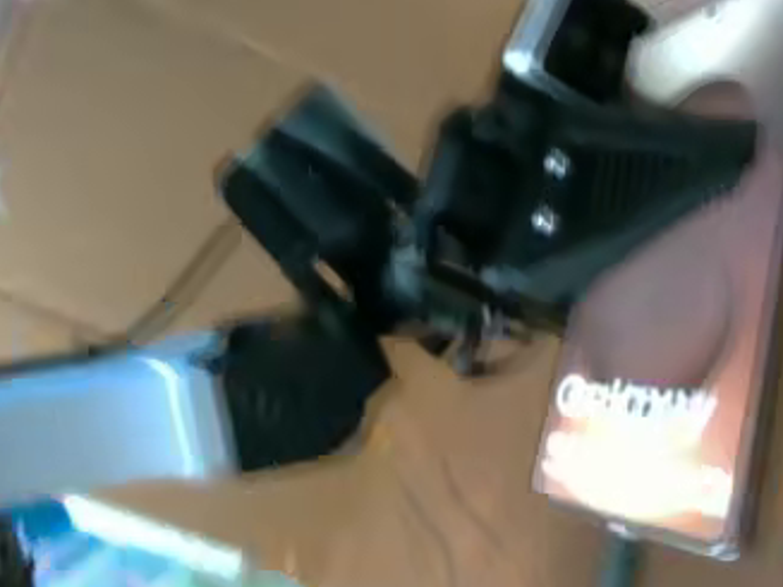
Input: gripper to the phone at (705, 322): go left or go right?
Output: right
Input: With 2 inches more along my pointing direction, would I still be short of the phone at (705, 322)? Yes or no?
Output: yes
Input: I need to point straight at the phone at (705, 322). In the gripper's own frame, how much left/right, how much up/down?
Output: right 3.2 inches, down 0.9 inches
